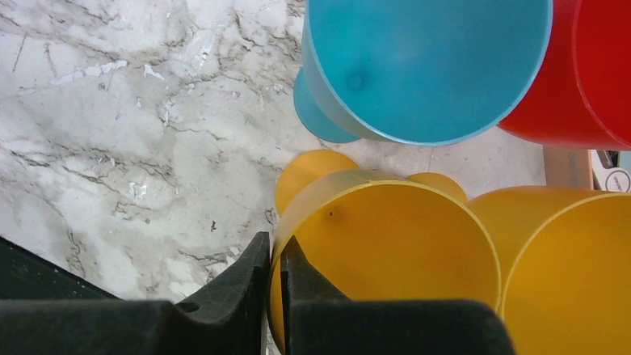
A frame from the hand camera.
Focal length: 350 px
If this image were projected onto a thin translucent screen, which side of the blue cup at 418,72 would the yellow cup at 586,295 seem to be on, right or left, to someone standing beside the projector? Answer: Right.
If the photo were flipped horizontally, which side would the red cup at 572,112 be on, right or left? Answer: Left.
Suppose a toy car drives from the yellow cup at 586,295 straight to the photo's left side. Does it have to cross the middle of the photo? Answer: Yes.
In the camera image, which way does the gripper travel when it goes straight from the red cup at 572,112 over to the blue cup at 418,72: left or right? Answer: Left.
